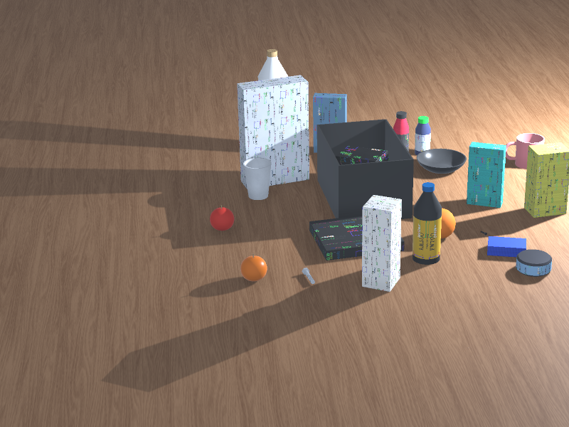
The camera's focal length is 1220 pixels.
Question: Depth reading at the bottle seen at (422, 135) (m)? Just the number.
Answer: 3.61

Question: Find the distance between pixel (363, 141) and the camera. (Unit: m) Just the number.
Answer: 3.46

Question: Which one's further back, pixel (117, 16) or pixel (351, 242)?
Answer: pixel (117, 16)

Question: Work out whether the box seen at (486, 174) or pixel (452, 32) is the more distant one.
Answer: pixel (452, 32)

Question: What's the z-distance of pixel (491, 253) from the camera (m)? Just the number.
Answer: 3.05

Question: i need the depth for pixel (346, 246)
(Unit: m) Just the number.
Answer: 3.05

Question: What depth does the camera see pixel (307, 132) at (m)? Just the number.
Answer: 3.43

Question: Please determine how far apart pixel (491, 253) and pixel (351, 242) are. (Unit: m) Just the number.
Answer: 0.35

